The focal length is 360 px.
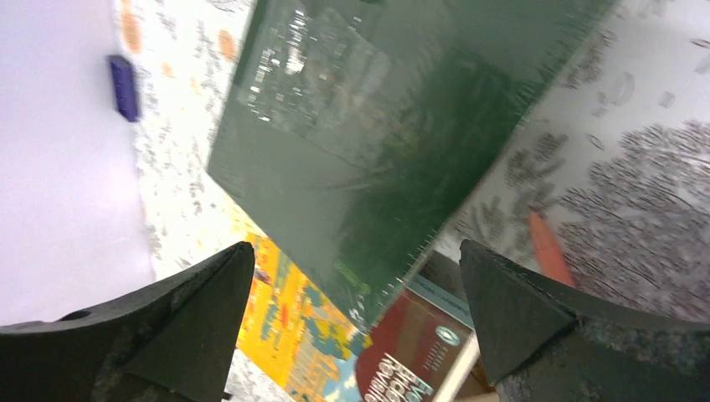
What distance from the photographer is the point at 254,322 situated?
0.869 ft

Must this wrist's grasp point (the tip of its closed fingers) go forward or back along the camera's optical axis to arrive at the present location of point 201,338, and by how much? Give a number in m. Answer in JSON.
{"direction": "back", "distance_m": 0.050}

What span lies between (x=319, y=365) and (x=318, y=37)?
0.195 metres

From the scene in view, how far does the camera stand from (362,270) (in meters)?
0.186

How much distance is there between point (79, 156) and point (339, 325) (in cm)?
38.7

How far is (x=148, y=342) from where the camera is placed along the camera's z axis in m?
0.075

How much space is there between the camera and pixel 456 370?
182mm

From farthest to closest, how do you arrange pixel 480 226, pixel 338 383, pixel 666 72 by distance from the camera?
pixel 338 383, pixel 480 226, pixel 666 72

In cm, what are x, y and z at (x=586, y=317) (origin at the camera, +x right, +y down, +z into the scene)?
(4.4, 2.2, 6.9)

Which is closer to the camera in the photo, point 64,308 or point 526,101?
point 526,101

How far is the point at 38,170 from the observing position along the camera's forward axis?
1.272ft

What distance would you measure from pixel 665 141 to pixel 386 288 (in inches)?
5.04

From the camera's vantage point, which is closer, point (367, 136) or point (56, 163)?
point (367, 136)

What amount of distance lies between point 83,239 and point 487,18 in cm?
54.4

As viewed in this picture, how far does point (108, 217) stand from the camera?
483 millimetres

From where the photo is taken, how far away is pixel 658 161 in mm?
135

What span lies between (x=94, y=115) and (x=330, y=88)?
371mm

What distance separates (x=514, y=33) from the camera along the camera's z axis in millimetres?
128

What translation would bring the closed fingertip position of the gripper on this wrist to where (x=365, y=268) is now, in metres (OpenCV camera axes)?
(0.004, 0.014, 0.035)

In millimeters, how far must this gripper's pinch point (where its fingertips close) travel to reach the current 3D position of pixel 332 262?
49

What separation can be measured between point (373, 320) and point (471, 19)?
0.145m

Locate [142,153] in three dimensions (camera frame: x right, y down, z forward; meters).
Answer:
(-0.269, -0.064, 0.448)

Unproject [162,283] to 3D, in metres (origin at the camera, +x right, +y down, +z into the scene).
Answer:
(-0.053, 0.021, 0.098)

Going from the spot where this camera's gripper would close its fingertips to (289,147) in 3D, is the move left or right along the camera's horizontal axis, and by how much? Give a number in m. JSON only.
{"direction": "left", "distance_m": 0.036}

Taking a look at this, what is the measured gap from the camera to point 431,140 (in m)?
0.152

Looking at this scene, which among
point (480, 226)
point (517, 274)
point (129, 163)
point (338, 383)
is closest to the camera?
point (517, 274)

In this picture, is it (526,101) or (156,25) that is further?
(156,25)
